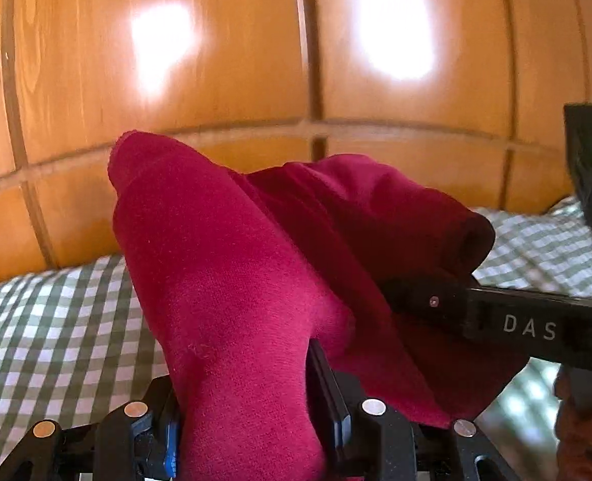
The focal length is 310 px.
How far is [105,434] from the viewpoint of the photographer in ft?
0.174

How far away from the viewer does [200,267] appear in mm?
97

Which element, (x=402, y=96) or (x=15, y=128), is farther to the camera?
(x=402, y=96)

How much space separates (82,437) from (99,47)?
384mm

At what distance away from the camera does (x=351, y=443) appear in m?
0.066

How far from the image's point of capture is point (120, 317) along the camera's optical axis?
0.778 feet

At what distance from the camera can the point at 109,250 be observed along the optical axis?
0.359 m

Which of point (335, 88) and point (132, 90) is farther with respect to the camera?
point (335, 88)

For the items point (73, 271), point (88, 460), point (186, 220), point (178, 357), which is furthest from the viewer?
point (73, 271)

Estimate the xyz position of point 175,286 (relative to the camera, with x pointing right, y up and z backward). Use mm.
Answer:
(-38, -14, -93)

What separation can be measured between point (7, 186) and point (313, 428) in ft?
1.477

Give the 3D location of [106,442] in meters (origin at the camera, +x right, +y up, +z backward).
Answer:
(-0.042, -0.046, -0.051)

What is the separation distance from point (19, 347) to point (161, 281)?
23.1 centimetres

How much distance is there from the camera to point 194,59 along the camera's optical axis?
11.89 inches

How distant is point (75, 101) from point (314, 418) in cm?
39.2

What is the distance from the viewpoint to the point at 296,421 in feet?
0.236

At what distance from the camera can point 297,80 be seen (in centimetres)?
34.3

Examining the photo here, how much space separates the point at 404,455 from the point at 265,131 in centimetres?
35.8

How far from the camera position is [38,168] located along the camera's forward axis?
11.37 inches

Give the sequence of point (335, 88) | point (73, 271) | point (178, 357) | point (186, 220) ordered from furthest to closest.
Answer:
point (335, 88) > point (73, 271) > point (186, 220) > point (178, 357)

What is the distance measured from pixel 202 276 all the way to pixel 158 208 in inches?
1.69

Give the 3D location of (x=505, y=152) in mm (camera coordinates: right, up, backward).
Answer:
(385, 167, -466)

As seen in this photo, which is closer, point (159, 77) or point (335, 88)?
point (159, 77)
